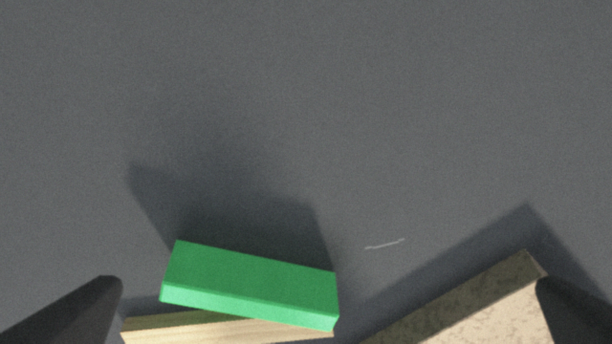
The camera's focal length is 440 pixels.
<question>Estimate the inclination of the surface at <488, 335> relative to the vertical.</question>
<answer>90 deg</answer>
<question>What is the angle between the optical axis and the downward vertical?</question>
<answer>33 deg</answer>
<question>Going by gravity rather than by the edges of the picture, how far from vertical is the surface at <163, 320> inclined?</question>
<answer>0 deg</answer>
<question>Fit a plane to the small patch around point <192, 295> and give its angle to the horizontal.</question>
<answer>1 deg</answer>
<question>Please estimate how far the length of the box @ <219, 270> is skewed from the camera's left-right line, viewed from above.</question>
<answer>17 deg</answer>
